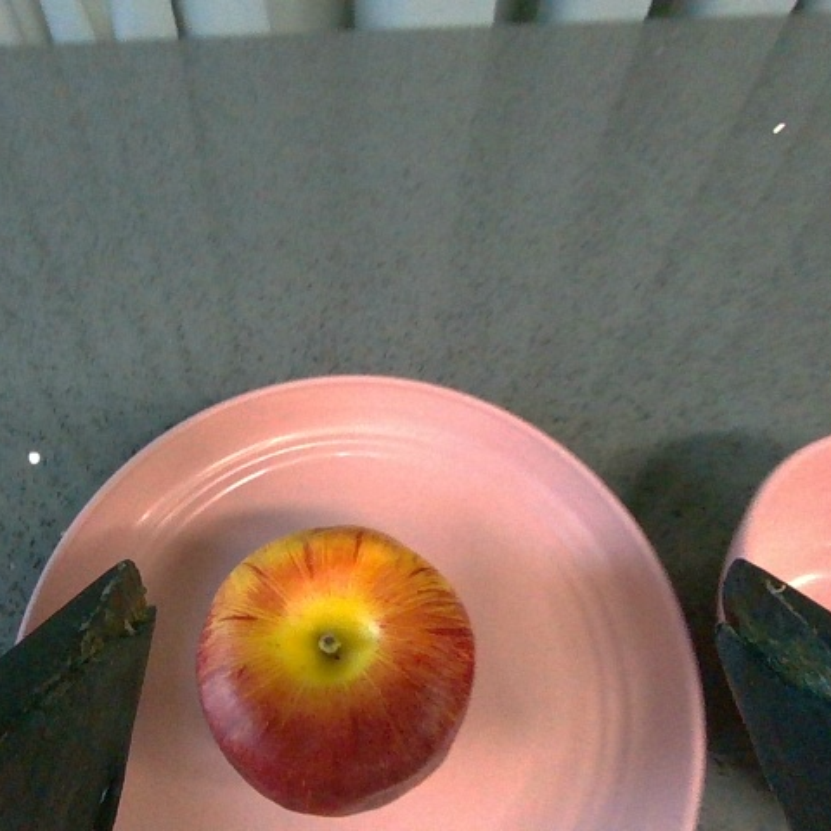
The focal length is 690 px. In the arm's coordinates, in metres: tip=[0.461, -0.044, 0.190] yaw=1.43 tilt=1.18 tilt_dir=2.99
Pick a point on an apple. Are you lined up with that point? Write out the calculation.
Apple: at (333, 667)
Spot straight below the gripper: (385, 705)
Gap right in the image: about -0.012 m
Gap up in the image: about 0.007 m
Image right, in the arm's axes = (cos(yaw), sin(yaw)) = (cos(1.43), sin(1.43)) = (0.140, 0.990)
Image up, in the arm's axes = (-sin(yaw), cos(yaw)) = (-0.990, 0.140)
Move = gap right * image right + gap up * image up = -0.012 * (0.140, 0.990) + 0.007 * (-0.990, 0.140) = (-0.009, -0.011) m
Goal = tip + move = (0.461, -0.044) + (-0.009, -0.011) = (0.452, -0.055) m
Distance to move = sqrt((-0.009)^2 + (-0.011)^2) = 0.014 m
Lined up (within 0.02 m)? 0.014 < 0.02, so yes
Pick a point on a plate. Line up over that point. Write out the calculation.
Plate: at (566, 570)
Spot straight below the gripper: (385, 705)
Gap right in the image: about 0.066 m
Gap up in the image: about 0.060 m
Image right, in the arm's axes = (cos(yaw), sin(yaw)) = (cos(1.43), sin(1.43)) = (0.140, 0.990)
Image up, in the arm's axes = (-sin(yaw), cos(yaw)) = (-0.990, 0.140)
Move = gap right * image right + gap up * image up = 0.066 * (0.140, 0.990) + 0.060 * (-0.990, 0.140) = (-0.050, 0.074) m
Goal = tip + move = (0.461, -0.044) + (-0.050, 0.074) = (0.411, 0.030) m
Distance to move = sqrt((-0.050)^2 + 0.074^2) = 0.089 m
Lined up already (within 0.02 m)? 0.089 >= 0.02, so no
